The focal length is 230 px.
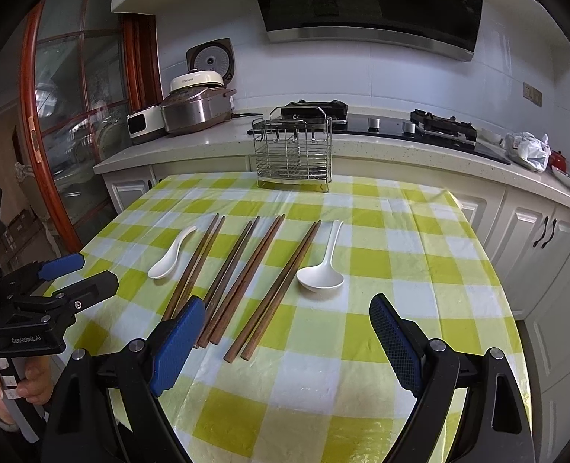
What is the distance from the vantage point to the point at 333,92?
0.904 meters

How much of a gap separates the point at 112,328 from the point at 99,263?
7.18 inches

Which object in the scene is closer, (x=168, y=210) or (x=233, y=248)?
(x=233, y=248)

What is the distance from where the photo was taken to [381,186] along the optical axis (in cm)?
48.5

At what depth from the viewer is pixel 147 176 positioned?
71.7 centimetres

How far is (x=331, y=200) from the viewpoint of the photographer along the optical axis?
443 mm

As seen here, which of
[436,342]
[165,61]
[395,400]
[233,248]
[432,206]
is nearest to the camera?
[436,342]

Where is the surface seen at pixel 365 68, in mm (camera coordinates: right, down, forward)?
(357, -731, 792)

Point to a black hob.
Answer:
(398, 126)

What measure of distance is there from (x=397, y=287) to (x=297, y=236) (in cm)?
16.9

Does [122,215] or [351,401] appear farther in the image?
[122,215]

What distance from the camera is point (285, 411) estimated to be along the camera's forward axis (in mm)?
153

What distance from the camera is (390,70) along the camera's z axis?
0.759 metres

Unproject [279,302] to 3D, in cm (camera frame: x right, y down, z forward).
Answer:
(-0.7, 8.1, 25.3)

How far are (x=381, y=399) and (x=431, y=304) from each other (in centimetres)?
13.4

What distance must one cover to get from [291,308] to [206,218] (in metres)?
0.259

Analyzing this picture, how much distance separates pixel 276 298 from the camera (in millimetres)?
255

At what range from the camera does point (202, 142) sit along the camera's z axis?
0.586 meters
